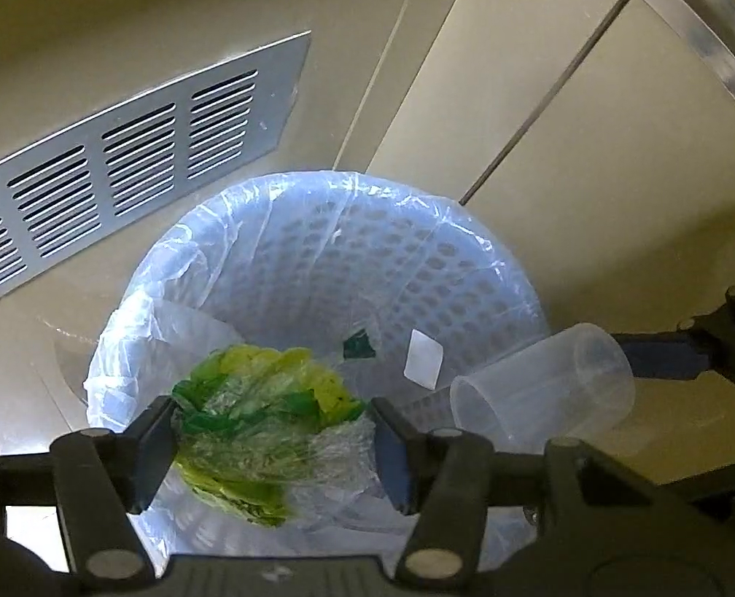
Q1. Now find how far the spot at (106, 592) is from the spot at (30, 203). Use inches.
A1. 6.4 inches

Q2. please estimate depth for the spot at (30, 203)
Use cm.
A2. 16.9 centimeters

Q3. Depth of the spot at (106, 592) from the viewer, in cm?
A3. 5.3 centimeters

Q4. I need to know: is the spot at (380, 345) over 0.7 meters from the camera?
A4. No

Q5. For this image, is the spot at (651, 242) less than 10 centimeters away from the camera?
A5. No

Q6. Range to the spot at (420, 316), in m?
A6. 0.362 meters

